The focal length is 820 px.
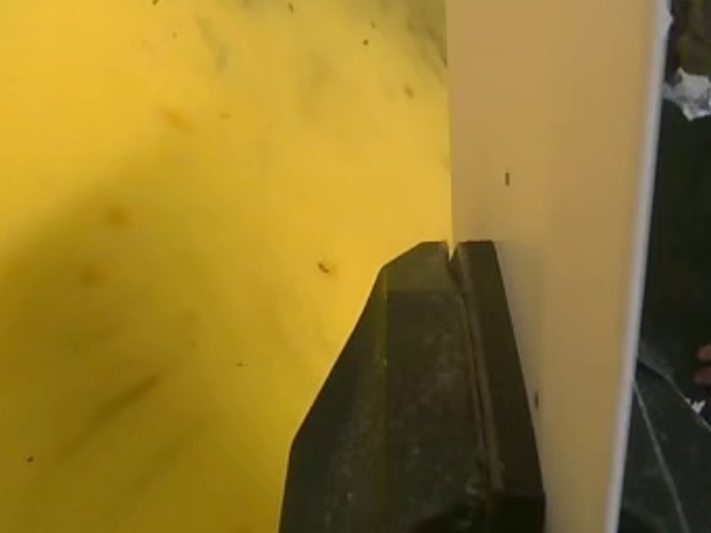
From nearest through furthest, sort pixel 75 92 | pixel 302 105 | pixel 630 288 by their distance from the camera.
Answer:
pixel 630 288 → pixel 75 92 → pixel 302 105

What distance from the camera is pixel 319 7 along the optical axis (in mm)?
244

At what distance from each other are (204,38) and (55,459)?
113mm

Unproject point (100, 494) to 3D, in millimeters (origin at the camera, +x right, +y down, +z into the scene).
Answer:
(-37, 33, 124)

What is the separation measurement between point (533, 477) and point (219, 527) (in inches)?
3.28

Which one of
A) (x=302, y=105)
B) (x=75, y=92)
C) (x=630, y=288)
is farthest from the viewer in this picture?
(x=302, y=105)

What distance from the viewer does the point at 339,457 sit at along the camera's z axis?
6.7 centimetres

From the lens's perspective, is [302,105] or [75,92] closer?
[75,92]

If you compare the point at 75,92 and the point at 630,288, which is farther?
the point at 75,92

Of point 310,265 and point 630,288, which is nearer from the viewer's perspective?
point 630,288

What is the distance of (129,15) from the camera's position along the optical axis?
0.609 feet

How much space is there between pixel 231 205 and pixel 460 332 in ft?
0.362

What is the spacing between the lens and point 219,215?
0.171 m

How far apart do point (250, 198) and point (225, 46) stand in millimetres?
47

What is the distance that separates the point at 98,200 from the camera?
15.2 centimetres

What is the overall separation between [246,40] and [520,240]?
15.9 centimetres

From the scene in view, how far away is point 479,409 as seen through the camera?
6.7 cm

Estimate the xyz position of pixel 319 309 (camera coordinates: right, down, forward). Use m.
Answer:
(-0.007, 0.009, 0.177)

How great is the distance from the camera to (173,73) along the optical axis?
18.6 cm

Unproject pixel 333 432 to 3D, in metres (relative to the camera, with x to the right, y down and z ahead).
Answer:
(-0.002, 0.013, 0.069)

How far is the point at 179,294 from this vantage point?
0.153m

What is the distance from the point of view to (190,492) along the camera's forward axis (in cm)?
13.3
